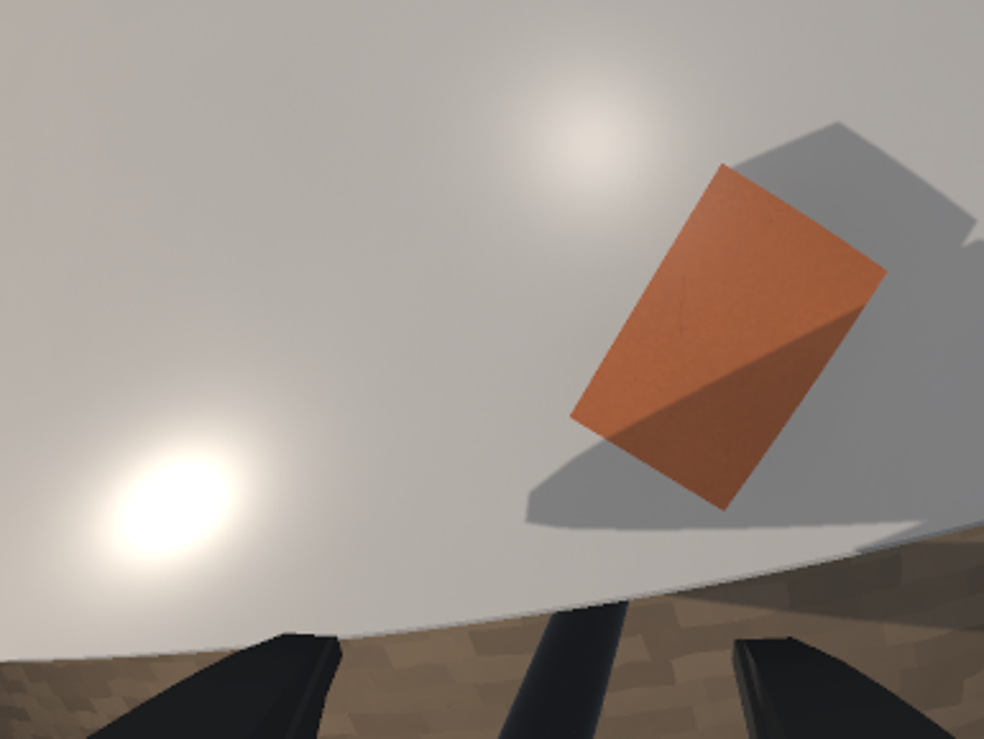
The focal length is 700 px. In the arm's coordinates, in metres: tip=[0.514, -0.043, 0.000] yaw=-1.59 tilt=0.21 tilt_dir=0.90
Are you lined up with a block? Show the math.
Block: at (727, 338)
Going straight down, the gripper lands at: (561, 584)
Error right in the picture ≈ 0.026 m
Error up in the picture ≈ 0.046 m
Picture right, in the arm's axes = (cos(yaw), sin(yaw)) = (cos(-1.59), sin(-1.59)) = (-0.019, -1.000)
Picture up, in the arm's axes = (-sin(yaw), cos(yaw)) = (1.000, -0.019)
Move = error right × picture right + error up × picture up = 0.026 × (-0.019, -1.000) + 0.046 × (1.000, -0.019) = (0.046, -0.027) m
New position = tip + move = (0.514, -0.043) + (0.046, -0.027) = (0.560, -0.070) m
Length of the move = √(0.046² + (-0.027)²) = 0.053 m
Lined up (within 0.02 m)? 0.053 ≥ 0.02, so no
